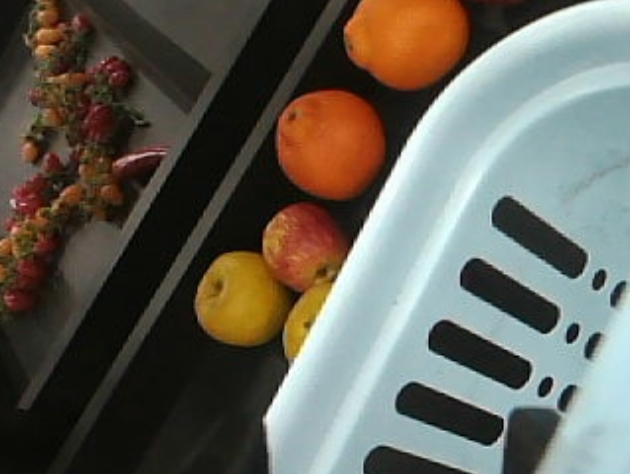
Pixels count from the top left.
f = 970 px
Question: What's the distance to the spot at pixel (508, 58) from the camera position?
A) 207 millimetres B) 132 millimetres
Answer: A)

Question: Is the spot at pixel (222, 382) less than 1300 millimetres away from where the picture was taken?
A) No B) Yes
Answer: B)

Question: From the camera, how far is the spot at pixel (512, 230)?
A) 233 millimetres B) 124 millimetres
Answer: A)

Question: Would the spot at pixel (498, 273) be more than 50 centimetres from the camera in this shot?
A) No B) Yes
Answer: A)

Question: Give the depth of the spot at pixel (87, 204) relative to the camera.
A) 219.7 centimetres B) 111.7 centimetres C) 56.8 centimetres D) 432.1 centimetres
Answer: B)

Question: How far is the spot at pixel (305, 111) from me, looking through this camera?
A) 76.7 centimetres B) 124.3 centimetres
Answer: A)

